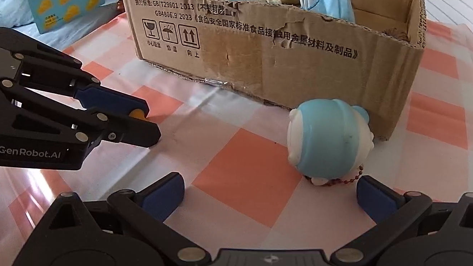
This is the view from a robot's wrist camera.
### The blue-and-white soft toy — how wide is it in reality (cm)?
Approximately 4.8cm

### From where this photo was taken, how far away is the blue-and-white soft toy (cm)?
Approximately 13.2cm

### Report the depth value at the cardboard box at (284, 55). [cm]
Approximately 16.9cm

